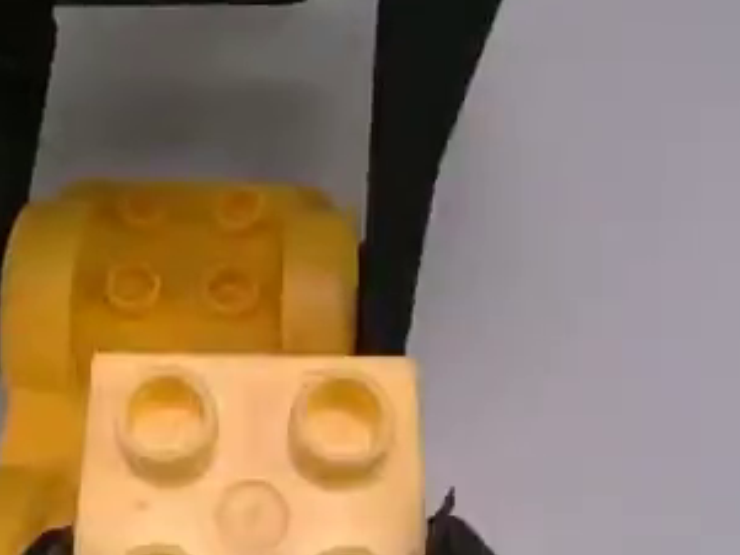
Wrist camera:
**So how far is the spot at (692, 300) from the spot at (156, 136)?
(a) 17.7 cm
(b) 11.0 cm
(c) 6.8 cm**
b

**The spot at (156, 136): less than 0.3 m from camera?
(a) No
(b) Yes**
b

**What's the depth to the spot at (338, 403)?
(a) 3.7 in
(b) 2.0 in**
a

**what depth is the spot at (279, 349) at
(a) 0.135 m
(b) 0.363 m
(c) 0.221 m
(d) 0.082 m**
a

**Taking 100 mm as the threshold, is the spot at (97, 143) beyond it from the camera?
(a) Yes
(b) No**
a

